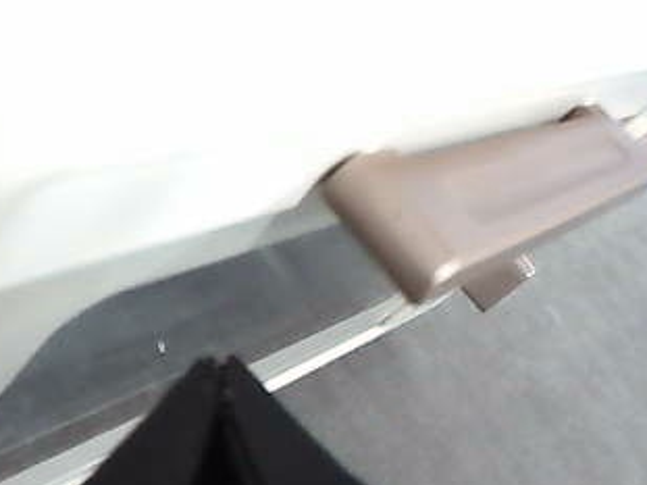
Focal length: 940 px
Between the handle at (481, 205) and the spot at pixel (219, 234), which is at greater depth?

The handle at (481, 205).

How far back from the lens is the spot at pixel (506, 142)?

22.0 centimeters.

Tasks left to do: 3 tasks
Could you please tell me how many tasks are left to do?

There are 3 tasks left to do.

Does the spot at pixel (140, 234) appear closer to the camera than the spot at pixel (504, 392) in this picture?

Yes.

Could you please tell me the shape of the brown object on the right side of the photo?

It is a long, roughly rectangular bar shape with rounded corners.

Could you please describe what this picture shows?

The picture shows a blurry close-up of a brown, handle-like piece beside a bright white surface and a metallic strip, with a grey surface below and a dark pointed shape at the bottom edge.

